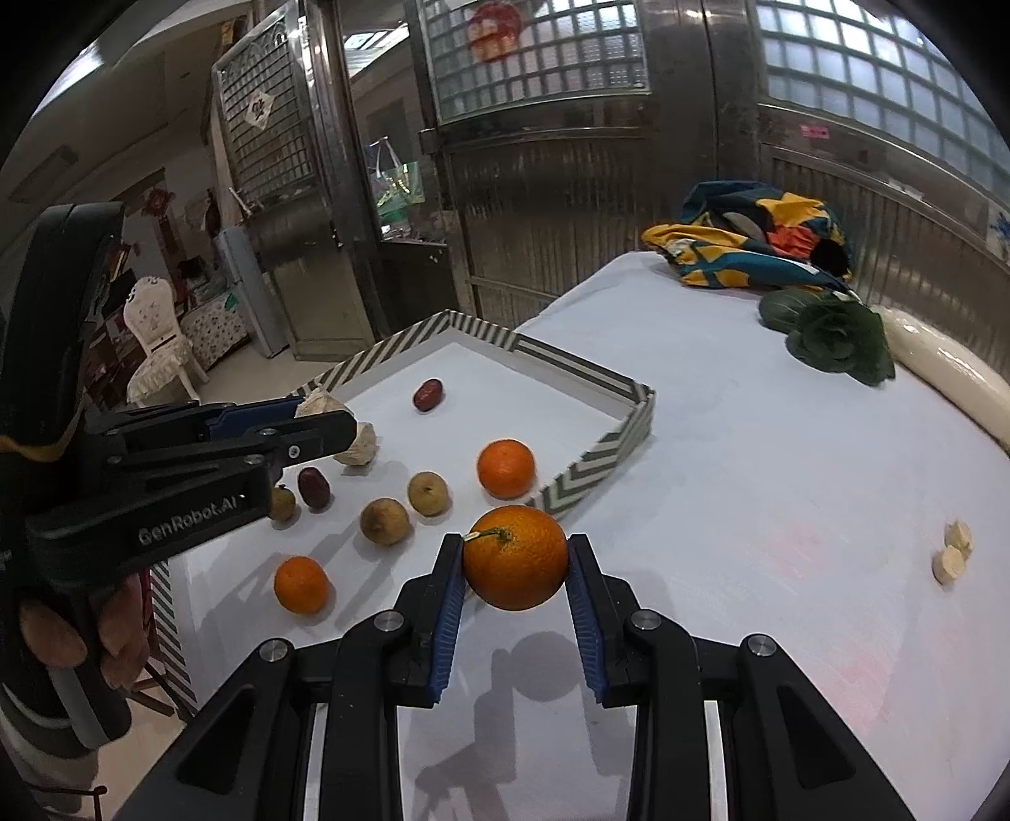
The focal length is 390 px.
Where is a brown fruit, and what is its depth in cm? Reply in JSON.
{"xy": [384, 523], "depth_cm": 20.0}
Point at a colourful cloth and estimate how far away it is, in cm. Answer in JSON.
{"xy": [762, 246], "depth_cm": 37.4}
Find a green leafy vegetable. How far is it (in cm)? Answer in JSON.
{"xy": [780, 309], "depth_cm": 32.9}
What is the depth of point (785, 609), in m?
0.151
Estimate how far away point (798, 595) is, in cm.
15.4
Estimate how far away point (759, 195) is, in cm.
39.6
